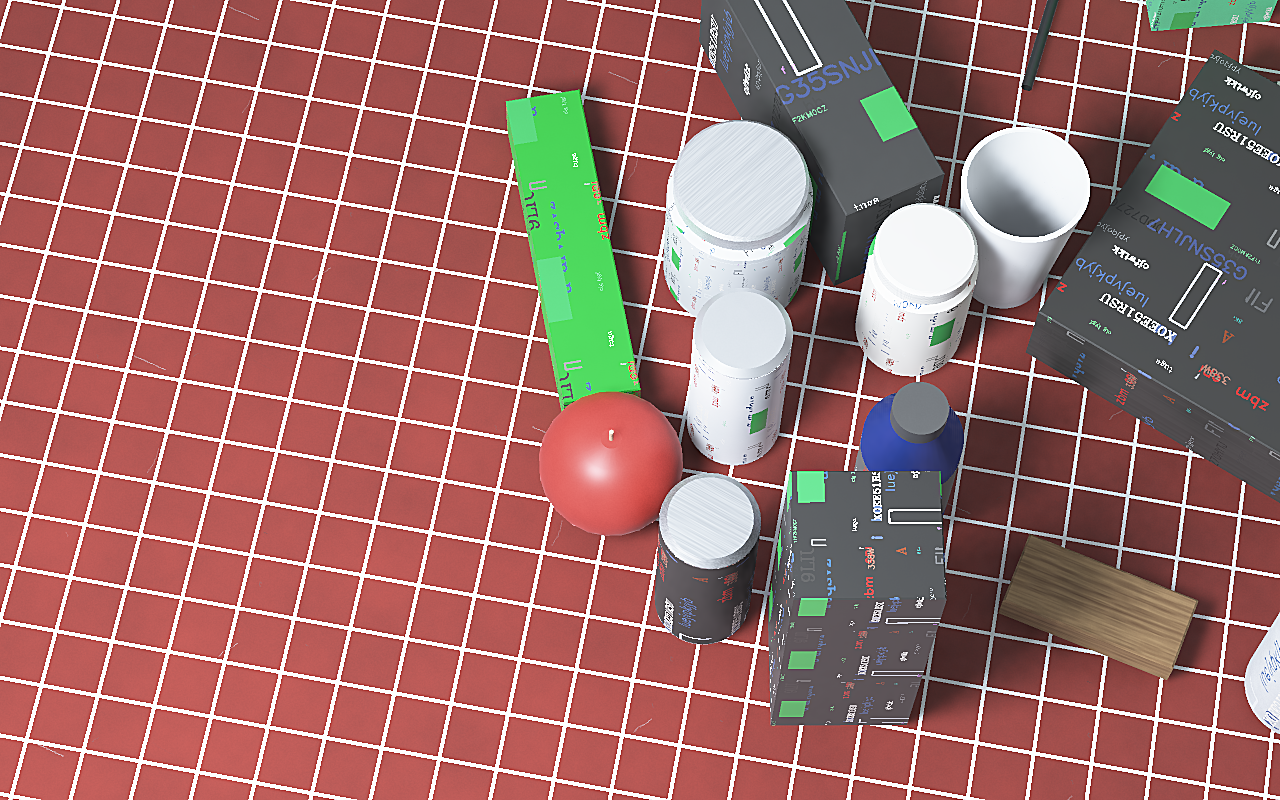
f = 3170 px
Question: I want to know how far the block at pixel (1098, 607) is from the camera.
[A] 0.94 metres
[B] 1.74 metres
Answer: B

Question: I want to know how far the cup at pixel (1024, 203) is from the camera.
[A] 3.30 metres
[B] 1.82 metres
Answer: B

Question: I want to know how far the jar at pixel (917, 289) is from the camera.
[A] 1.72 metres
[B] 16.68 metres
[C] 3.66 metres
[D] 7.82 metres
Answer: A

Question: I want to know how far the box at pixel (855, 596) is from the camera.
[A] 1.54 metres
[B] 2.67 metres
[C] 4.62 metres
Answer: A

